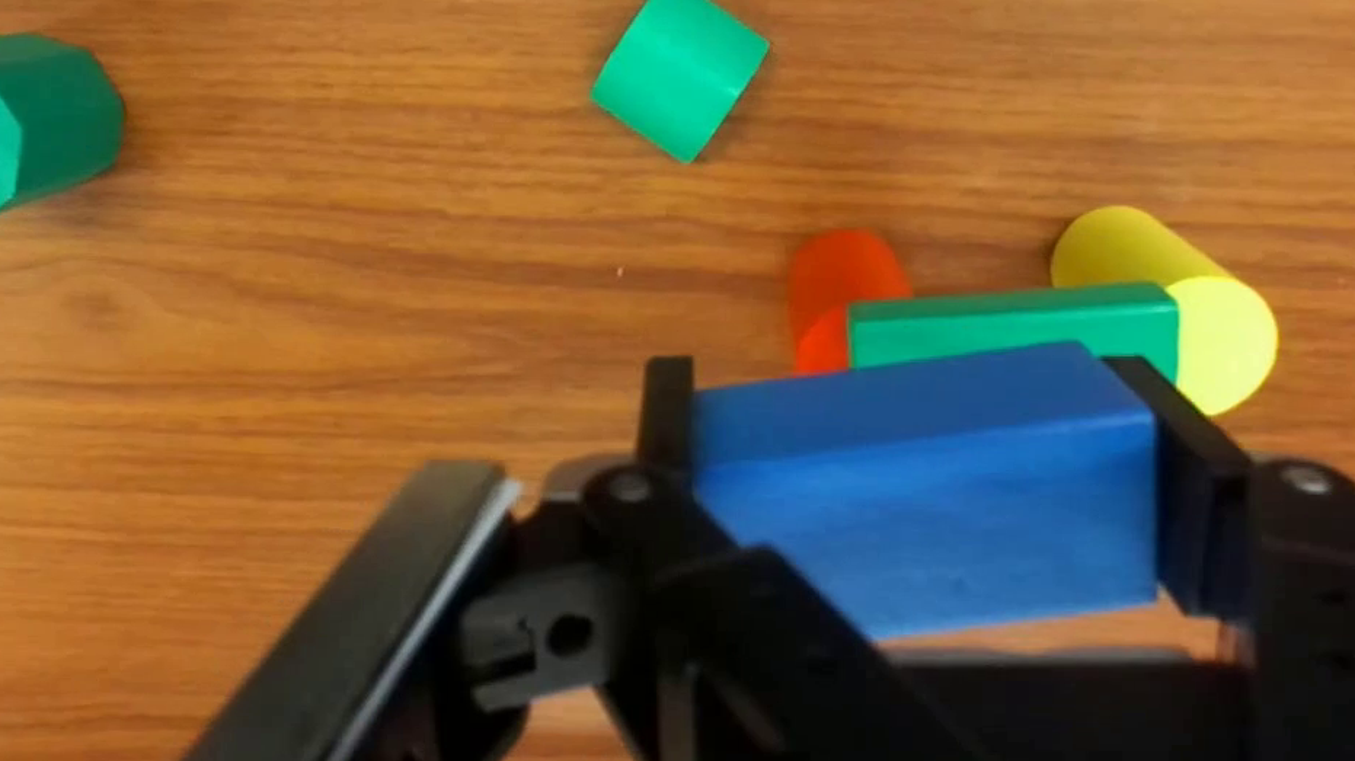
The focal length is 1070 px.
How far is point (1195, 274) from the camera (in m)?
0.230
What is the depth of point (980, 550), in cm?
14.0
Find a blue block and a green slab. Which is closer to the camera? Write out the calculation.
Blue block: pixel (930, 485), depth ≈ 13.7 cm
Green slab: pixel (1016, 320), depth ≈ 21.1 cm
Depths: 13.7 < 21.1
Answer: blue block
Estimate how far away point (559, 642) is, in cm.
11.6
